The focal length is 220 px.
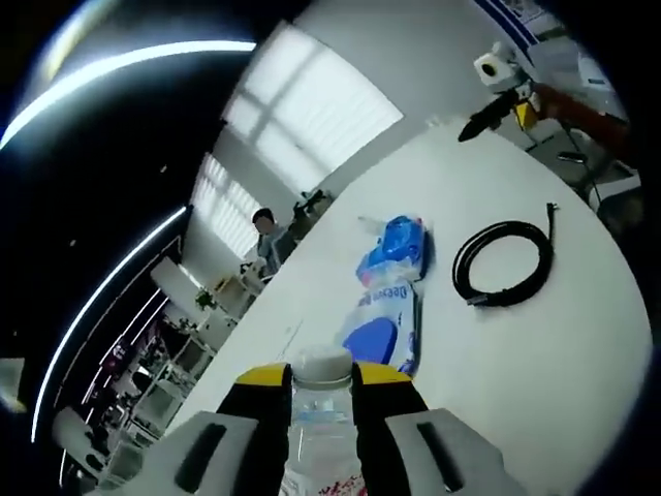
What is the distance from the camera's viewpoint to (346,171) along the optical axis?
236.7 centimetres

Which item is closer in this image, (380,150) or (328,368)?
(328,368)

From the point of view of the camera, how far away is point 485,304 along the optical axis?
6.96 inches

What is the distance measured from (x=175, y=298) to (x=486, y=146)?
5916mm

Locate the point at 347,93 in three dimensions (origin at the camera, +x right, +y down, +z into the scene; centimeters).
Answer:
(21.7, -169.5, 171.9)

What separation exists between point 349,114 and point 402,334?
7.553 feet

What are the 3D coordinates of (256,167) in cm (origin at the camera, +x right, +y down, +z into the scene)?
(-101.4, -137.1, 288.0)

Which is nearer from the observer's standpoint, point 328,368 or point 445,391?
point 328,368

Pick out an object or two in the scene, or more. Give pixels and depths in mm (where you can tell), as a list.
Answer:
- coiled black cable (503, 265)
- white table (538, 351)
- clear water bottle (322, 365)
- blue-and-white wipes pack (381, 330): 265 mm
- blue packet (398, 251): 313 mm

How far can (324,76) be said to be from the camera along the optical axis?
5.437ft

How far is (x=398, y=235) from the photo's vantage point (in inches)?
13.29

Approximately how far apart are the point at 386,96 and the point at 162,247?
5.45m

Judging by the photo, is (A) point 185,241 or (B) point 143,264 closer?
(B) point 143,264

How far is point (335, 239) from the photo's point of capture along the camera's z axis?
0.80 meters

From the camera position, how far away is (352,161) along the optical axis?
7.396ft

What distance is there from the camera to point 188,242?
484.8 cm

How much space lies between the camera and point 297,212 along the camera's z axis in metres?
2.56

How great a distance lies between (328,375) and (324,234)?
35.64 inches
